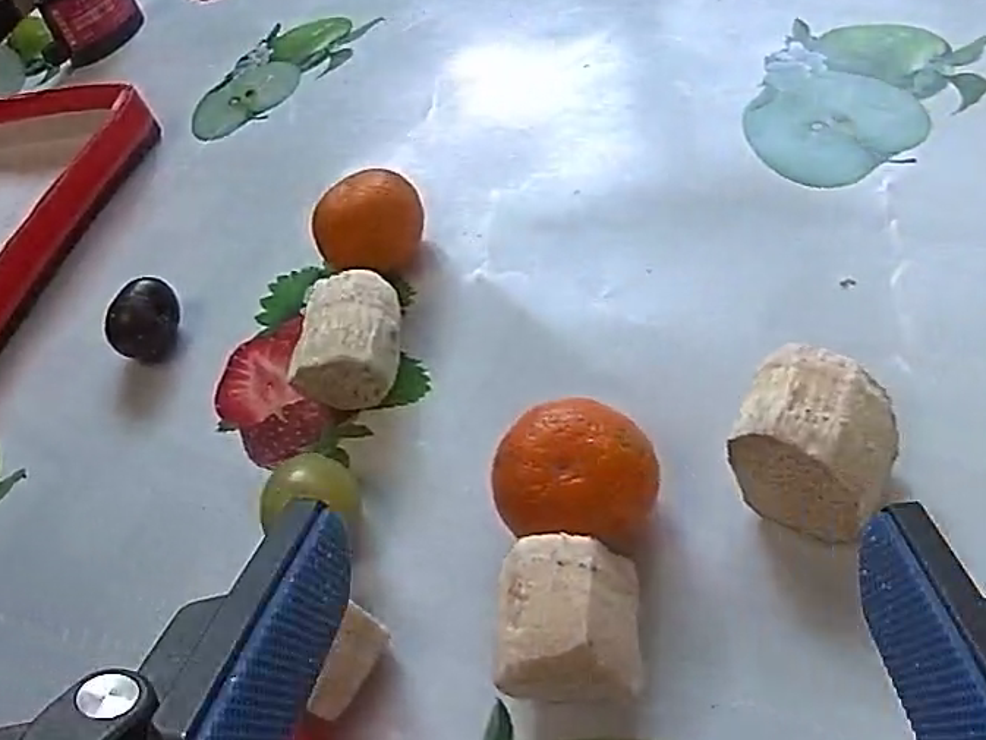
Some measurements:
Compared with the spot now at the image centre, does the tan corn chunk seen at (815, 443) slip out of the picture later or earlier when the camera turns right? Answer in JSON.
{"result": "later"}

If a finger tracing straight across the picture must touch the tan corn chunk before the orange seen at (572, 462), does it start from the right or left? Answer in JSON.
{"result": "right"}

